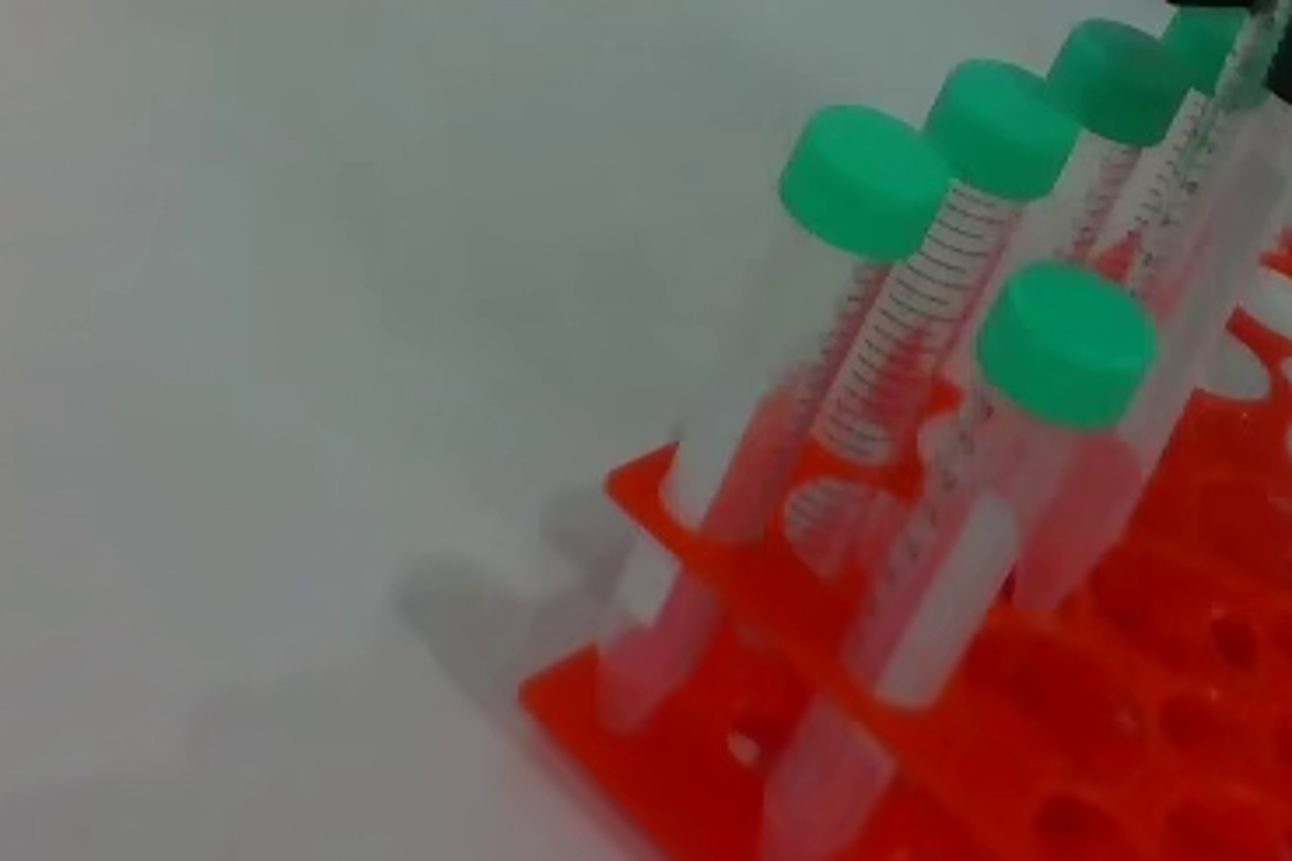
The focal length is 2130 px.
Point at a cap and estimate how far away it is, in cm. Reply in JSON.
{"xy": [1062, 348], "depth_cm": 25.9}
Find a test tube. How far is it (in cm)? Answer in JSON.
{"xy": [870, 180], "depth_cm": 27.1}
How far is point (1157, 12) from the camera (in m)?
0.657
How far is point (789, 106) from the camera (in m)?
0.526
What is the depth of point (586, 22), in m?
0.522
